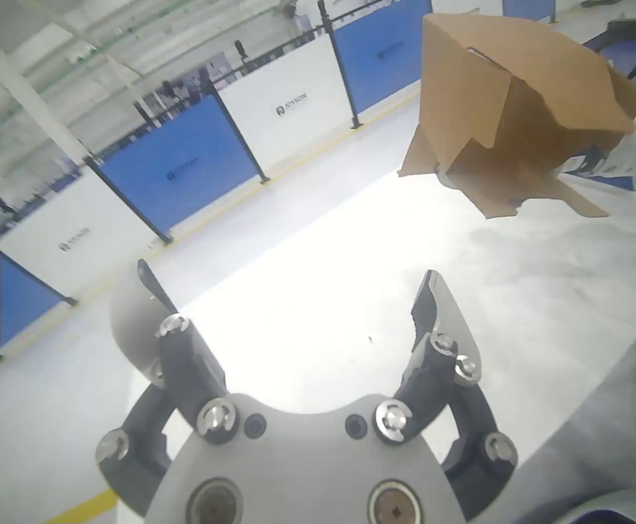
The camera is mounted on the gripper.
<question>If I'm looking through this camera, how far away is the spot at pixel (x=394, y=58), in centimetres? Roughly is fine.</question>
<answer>Approximately 284 cm.</answer>
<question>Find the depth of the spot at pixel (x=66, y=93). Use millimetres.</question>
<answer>It's 3265 mm away.</answer>
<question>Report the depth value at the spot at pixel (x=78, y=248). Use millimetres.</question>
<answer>About 2756 mm from the camera.</answer>
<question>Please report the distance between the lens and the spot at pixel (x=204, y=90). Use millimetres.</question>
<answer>That's 2463 mm.</answer>
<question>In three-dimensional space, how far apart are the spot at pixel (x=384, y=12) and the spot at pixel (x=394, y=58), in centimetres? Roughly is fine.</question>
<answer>That's roughly 50 cm.</answer>
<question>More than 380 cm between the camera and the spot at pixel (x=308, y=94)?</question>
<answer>No</answer>
